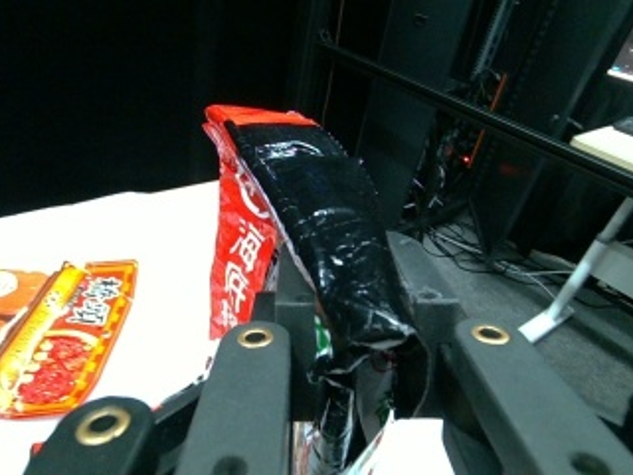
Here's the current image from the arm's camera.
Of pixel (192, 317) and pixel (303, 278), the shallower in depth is pixel (303, 278).
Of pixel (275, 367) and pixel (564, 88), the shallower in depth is pixel (275, 367).
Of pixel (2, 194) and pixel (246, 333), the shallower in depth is pixel (246, 333).
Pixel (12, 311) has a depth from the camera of three hundred ninety-six millimetres.
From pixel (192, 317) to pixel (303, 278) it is three hundred ninety-five millimetres.
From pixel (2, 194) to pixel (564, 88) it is one thousand seven hundred fourteen millimetres.
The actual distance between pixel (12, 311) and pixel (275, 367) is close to four hundred thirty-six millimetres.
